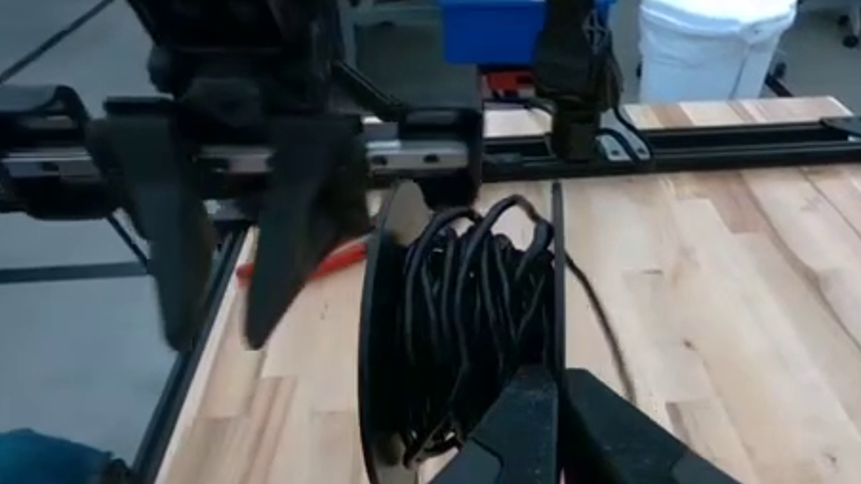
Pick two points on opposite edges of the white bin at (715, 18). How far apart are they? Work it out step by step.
Physical size ≈ 38.0 cm
Edge pixels: (640, 39), (778, 39)
Size in pixels = 778 - 640 = 138 px
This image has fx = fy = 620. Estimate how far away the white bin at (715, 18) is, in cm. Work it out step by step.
Distance from the camera = focal length * physical size / size in pixels = 620 * 38.0 / 138 = 170.7 cm
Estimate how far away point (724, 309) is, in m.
0.537
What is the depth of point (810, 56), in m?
3.063
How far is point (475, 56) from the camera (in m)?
2.062
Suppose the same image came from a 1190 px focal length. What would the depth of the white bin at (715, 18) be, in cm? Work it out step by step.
Distance from the camera = focal length * physical size / size in pixels = 1190 * 38.0 / 138 = 327.7 cm
